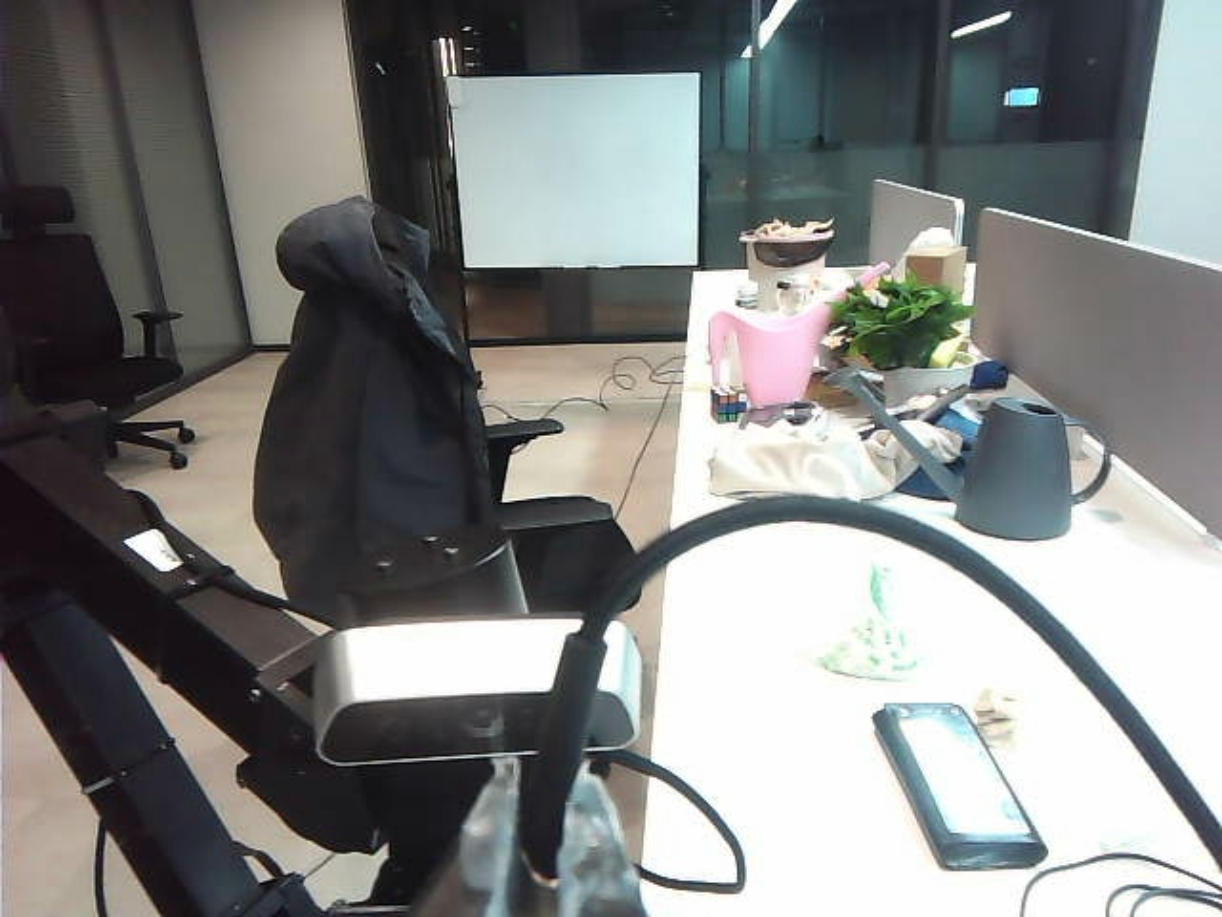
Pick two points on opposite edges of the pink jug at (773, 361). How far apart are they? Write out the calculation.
Real span: about 16.4 cm
Opposite edges: (769, 314), (777, 404)
Span in pixels = sqrt((777 - 769)^2 + (404 - 314)^2) = 90 px
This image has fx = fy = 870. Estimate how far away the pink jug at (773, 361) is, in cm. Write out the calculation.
Depth = focal length * real span / span in pixels = 870 * 16.4 / 90 = 158.5 cm
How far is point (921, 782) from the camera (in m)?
0.71
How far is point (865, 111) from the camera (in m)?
3.98
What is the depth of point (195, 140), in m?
4.88
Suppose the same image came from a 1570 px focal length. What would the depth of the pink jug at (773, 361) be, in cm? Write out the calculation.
Depth = focal length * real span / span in pixels = 1570 * 16.4 / 90 = 286.1 cm
